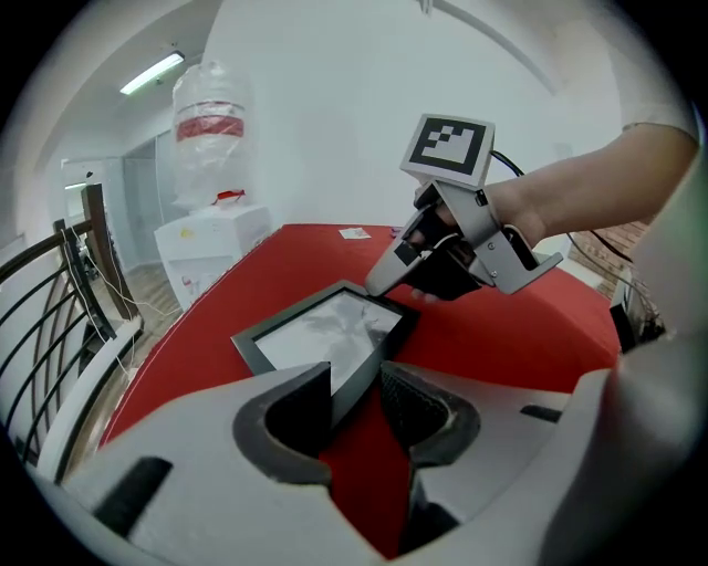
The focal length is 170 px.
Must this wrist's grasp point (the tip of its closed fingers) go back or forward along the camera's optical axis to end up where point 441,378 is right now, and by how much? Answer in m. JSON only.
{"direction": "back", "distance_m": 0.037}

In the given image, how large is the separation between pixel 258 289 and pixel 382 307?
0.175m

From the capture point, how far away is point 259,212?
48.7 centimetres

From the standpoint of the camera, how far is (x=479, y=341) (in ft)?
0.513

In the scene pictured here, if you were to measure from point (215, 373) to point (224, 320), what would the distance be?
71mm

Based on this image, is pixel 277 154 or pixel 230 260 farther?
pixel 277 154

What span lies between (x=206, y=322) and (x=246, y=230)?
341 mm

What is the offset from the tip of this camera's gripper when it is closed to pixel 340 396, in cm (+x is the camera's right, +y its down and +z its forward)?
(-1.9, 2.9, -0.3)

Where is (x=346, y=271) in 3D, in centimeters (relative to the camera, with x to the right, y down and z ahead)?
(-1.4, -2.0, 29.1)

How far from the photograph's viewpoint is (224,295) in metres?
0.198

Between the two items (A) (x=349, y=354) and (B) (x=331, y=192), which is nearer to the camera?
(A) (x=349, y=354)

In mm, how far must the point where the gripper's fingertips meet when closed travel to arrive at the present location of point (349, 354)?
27

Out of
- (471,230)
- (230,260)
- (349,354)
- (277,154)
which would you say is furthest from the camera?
(277,154)

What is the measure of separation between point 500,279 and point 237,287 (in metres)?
0.305

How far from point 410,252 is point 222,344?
19.6 centimetres

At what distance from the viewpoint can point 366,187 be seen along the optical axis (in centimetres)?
63.7

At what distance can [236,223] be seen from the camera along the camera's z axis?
348 mm

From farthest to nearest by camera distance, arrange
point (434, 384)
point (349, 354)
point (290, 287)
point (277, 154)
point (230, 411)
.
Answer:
1. point (277, 154)
2. point (290, 287)
3. point (349, 354)
4. point (434, 384)
5. point (230, 411)

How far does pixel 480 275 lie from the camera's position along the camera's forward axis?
0.111m

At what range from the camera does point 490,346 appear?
0.486ft

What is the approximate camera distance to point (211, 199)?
1.164 ft

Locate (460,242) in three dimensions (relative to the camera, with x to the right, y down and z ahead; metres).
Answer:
(0.093, -0.035, 0.130)

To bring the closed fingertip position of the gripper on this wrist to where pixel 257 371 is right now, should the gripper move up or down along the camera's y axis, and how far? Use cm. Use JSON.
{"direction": "down", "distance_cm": 2.4}

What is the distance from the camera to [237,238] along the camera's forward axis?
35.9 cm

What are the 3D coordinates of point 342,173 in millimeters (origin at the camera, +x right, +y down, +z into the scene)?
(-51, -440, 597)

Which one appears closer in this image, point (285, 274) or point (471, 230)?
point (471, 230)

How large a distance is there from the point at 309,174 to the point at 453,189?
0.649 meters
